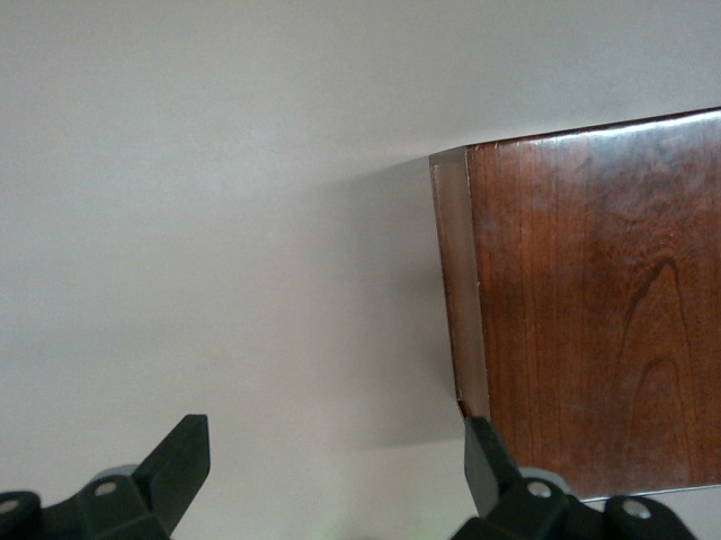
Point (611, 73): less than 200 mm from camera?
no
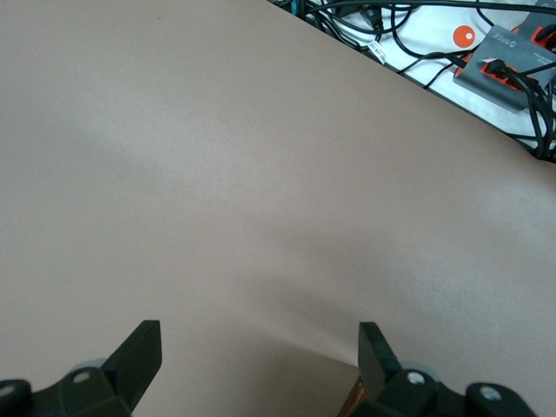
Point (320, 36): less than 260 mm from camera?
no
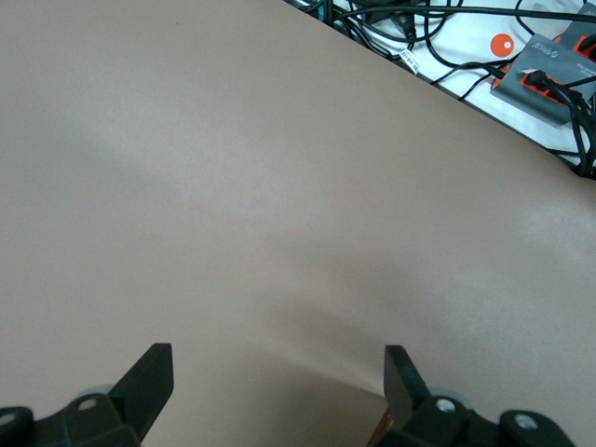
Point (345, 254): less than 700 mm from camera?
yes
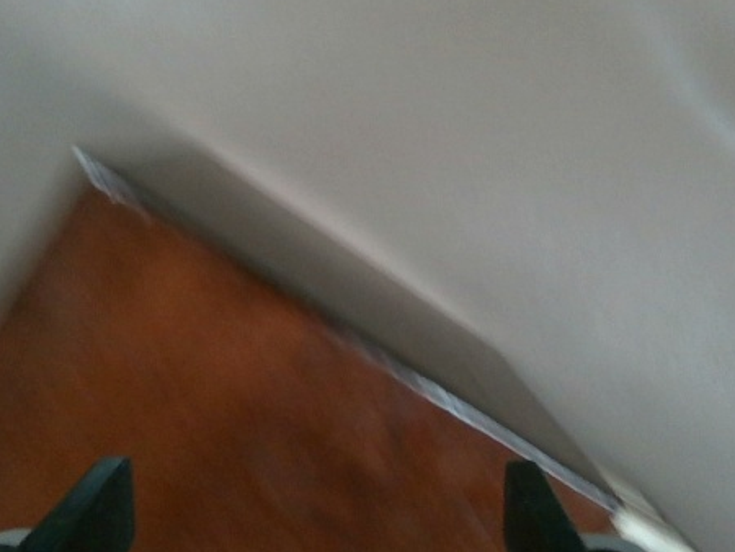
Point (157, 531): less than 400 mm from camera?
yes
